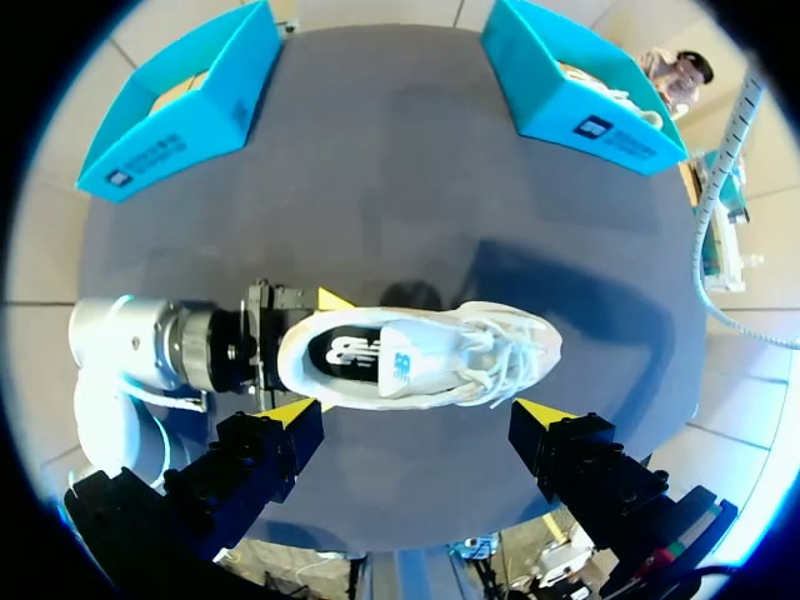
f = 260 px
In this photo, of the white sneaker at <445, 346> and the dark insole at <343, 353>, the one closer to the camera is the white sneaker.
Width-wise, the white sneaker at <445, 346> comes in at 7.9 centimeters.
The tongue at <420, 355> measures 6.6 centimeters across.
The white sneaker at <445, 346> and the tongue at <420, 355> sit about 2.1 centimeters from each other.
